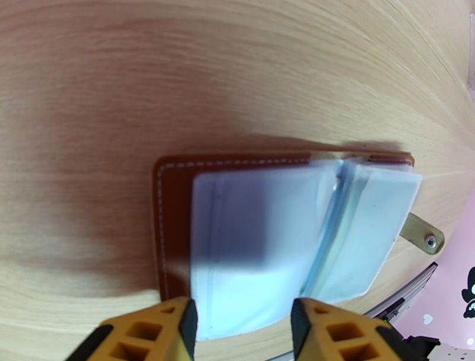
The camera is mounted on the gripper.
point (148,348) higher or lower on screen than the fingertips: lower
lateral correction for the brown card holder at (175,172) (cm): left 2.0
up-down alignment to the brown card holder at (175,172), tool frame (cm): up 5.6
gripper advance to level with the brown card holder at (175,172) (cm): 0.6
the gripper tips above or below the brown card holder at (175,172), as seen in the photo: below
